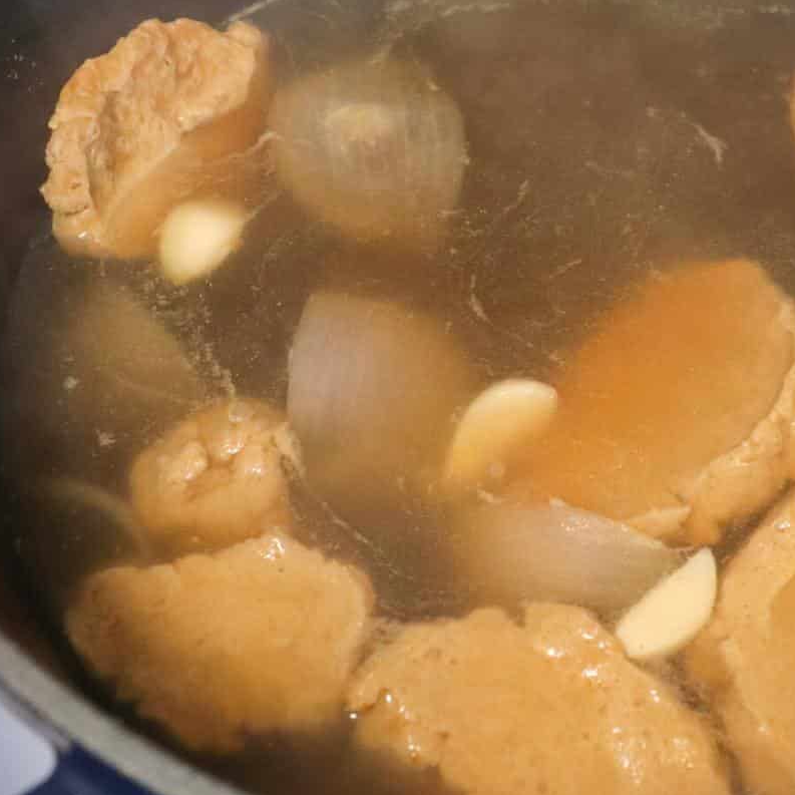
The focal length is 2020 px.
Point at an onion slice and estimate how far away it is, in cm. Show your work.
Position in the image: (555, 556)
Edge pixels: (453, 542), (671, 571)
Size in the image = √((671 − 453)² + (571 − 542)²) = 220 px
Real size ≈ 4.9 cm
Distance from the camera = focal length × real size / size in the image = 2020 × 4.9 / 220 = 45.0 cm
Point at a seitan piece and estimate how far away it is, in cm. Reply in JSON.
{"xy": [546, 748], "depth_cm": 41.2}
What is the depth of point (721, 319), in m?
0.497
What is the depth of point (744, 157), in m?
0.544
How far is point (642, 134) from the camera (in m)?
0.550
